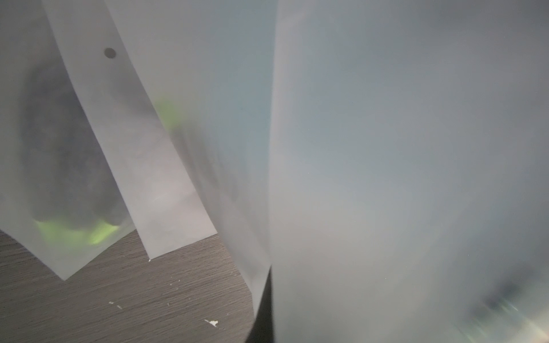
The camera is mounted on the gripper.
**Is point (185, 320) nearer than 11 cm to the camera or not? Return JSON.**
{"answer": false}

**How far into the scene is point (111, 317), counting from the camera, in centimetres? Return JSON.**
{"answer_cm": 24.0}

**Now find how far point (81, 214) is from point (262, 319). Report lengths in centimetres. Return JSON.**
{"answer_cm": 23.2}

**distance camera point (153, 261)
Report lengths in centimetres. Return JSON.**
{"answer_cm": 23.9}

**What distance separates point (109, 278) from the camera, in centimetres? Return JSON.**
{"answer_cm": 23.1}

**depth of point (262, 319)
Report lengths in centimetres. Return JSON.**
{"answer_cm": 6.2}

